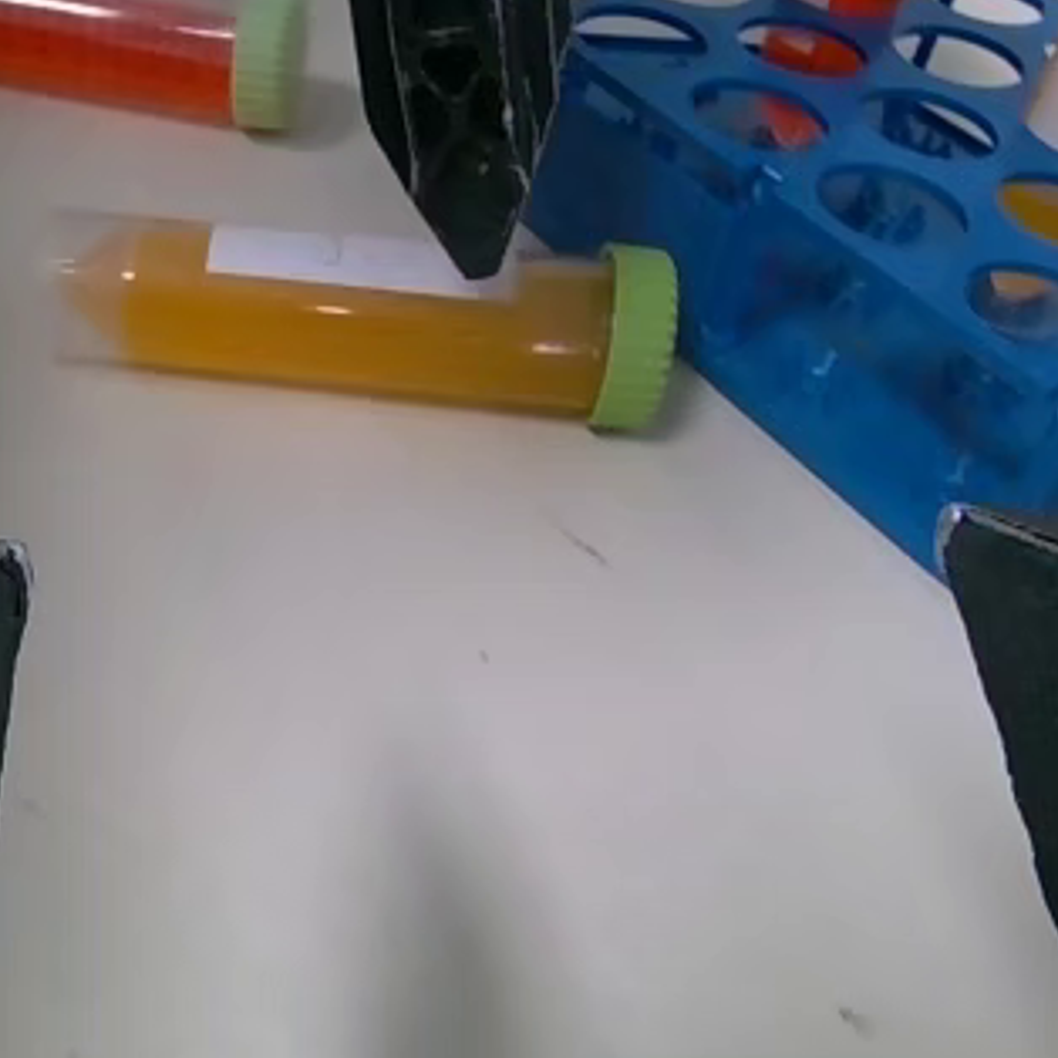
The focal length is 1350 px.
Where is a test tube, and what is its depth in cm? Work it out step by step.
Location: (180, 298)
Edge pixels: (359, 391), (368, 236)
Apparent size = √((368 − 359)² + (391 − 236)²) = 155 px
Real size ≈ 3.0 cm
Distance = focal length × real size / apparent size = 1350 × 3.0 / 155 = 26.1 cm
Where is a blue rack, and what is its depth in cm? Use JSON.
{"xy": [945, 358], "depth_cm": 22.8}
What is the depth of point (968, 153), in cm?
27.9
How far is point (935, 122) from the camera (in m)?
0.282
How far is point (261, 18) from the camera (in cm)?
30.7
